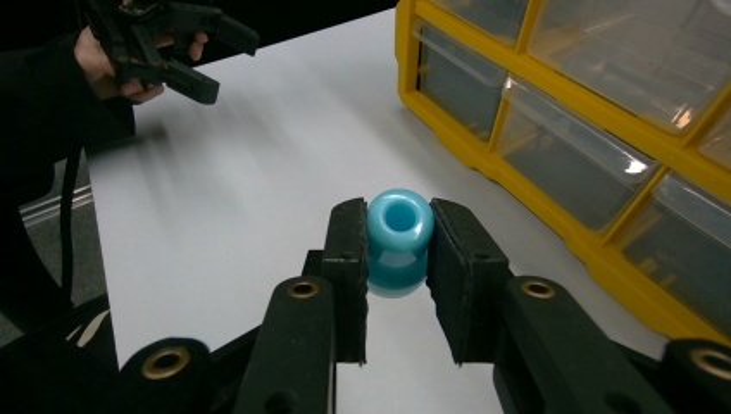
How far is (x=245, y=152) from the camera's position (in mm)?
392

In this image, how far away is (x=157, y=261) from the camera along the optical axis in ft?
1.01

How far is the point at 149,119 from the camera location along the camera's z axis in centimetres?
43.4

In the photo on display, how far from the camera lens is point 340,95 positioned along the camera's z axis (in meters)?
0.45

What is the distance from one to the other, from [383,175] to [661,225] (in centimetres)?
21.6

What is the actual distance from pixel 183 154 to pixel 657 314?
430mm

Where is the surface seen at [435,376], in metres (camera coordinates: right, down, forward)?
(0.046, 0.111, 0.242)

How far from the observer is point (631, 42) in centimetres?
20.5

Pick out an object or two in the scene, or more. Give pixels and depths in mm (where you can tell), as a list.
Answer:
- small light-blue ring-shaped spool [399,235]
- organizer [585,111]: 238 mm

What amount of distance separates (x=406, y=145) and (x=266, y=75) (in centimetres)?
22.5

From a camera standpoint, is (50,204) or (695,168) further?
(50,204)

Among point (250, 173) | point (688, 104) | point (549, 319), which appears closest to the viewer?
point (549, 319)

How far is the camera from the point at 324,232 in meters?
0.32

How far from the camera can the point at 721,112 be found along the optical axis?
7.20 inches

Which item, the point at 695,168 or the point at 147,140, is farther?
the point at 147,140

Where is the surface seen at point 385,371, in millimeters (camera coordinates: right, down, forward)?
(13, 109, 246)

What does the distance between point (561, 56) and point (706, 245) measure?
0.14 m

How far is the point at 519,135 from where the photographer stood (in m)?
0.31
